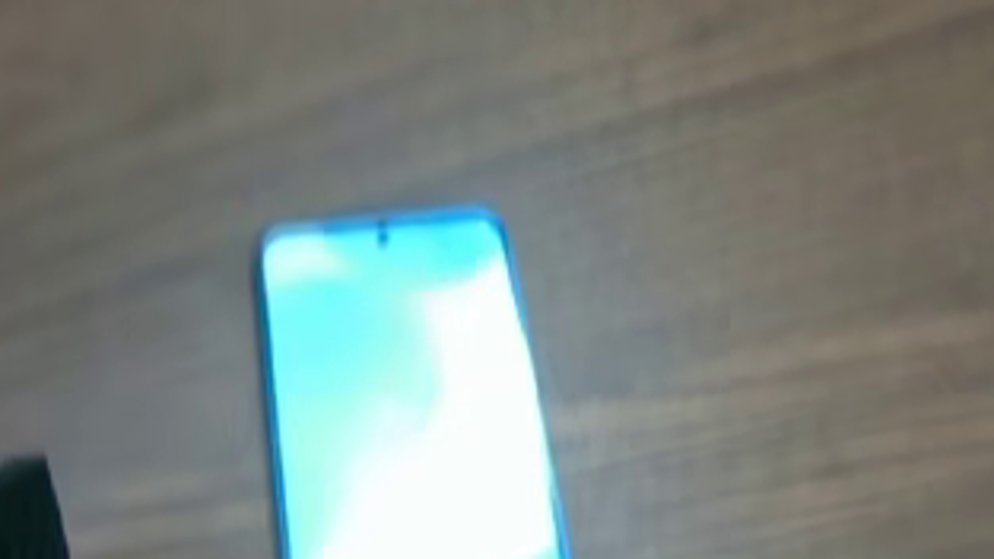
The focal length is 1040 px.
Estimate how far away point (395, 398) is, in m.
0.29
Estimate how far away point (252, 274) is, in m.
0.30
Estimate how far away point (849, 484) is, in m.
0.31
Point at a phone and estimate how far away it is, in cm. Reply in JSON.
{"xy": [423, 544], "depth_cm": 27.3}
